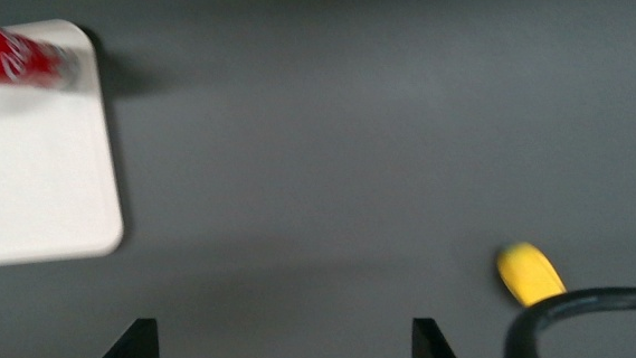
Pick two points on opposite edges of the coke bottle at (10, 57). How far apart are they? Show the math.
Actual size ≈ 4.8 cm
Edge pixels: (8, 83), (13, 33)
Size in the image = sqrt((13 - 8)^2 + (83 - 33)^2) = 50 px
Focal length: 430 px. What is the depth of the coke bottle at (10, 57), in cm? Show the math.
Depth = focal length * actual size / size in the image = 430 * 4.8 / 50 = 41.3 cm
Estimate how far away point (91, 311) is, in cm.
52.8
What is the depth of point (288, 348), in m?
0.526
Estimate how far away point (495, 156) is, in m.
0.487
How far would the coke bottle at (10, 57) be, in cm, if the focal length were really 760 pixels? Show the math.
Depth = focal length * actual size / size in the image = 760 * 4.8 / 50 = 73.0 cm
